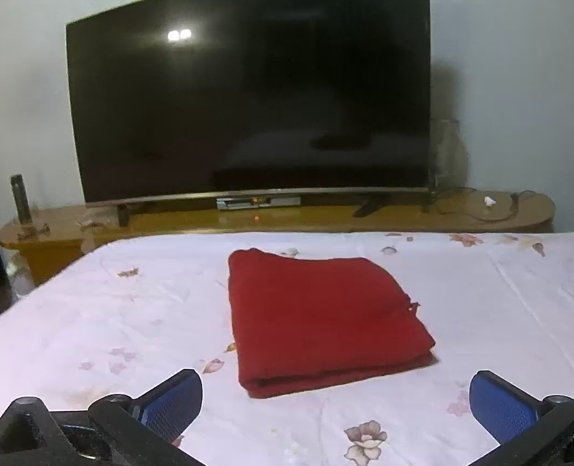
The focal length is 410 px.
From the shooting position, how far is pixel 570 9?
1102 mm

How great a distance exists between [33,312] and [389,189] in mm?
1010

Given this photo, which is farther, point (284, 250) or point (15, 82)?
point (15, 82)

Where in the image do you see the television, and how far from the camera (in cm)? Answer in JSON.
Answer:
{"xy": [250, 90], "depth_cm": 117.0}

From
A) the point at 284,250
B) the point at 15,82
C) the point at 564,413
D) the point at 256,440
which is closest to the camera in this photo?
the point at 564,413

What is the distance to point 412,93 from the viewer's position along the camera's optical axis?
43.65 inches

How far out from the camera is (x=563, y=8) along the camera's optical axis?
111.0 centimetres

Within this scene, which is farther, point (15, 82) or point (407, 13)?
point (15, 82)

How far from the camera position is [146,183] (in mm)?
1317

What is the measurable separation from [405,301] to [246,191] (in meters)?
0.872

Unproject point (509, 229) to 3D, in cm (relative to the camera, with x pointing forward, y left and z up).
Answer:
(104.5, -62.3, 2.1)

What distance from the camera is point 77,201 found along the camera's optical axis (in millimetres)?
1653

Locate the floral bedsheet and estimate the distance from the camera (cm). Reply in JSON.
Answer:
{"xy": [556, 292], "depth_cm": 54.4}

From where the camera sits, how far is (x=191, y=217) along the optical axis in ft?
4.289

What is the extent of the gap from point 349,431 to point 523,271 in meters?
0.459

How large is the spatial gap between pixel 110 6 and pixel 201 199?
0.917 m

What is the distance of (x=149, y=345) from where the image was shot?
19.49 inches

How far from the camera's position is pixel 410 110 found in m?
1.127

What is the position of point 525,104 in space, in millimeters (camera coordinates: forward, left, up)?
(1282, -854, 500)

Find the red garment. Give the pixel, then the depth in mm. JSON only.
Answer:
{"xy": [321, 319], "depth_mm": 467}
